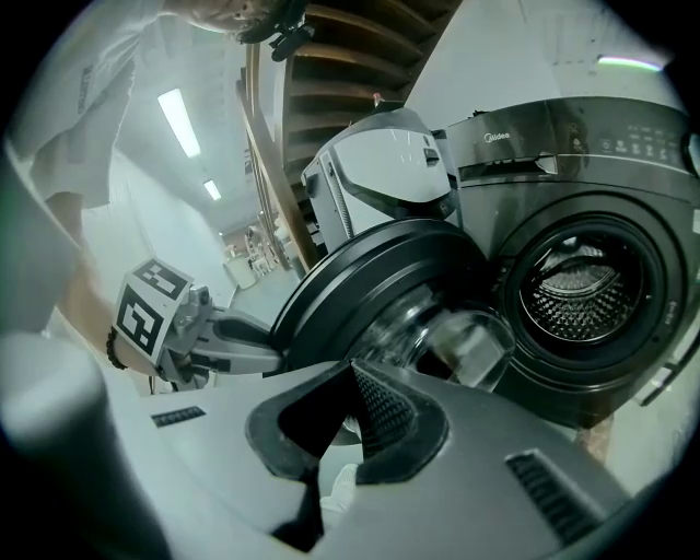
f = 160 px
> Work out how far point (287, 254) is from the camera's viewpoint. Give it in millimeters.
About 1816 mm.
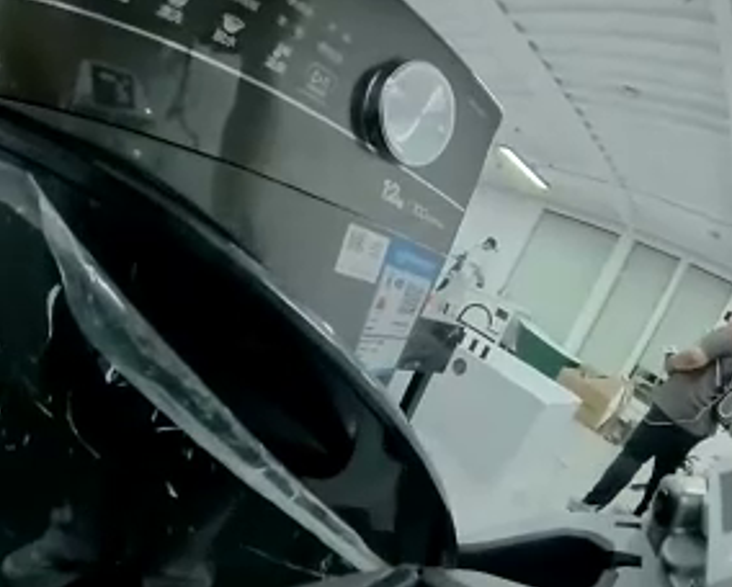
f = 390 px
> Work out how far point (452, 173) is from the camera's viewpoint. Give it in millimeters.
About 301 mm.
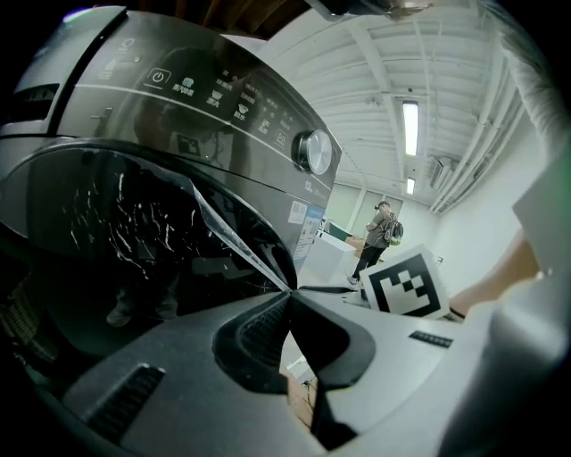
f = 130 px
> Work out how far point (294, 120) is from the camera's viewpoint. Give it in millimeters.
About 145 mm.
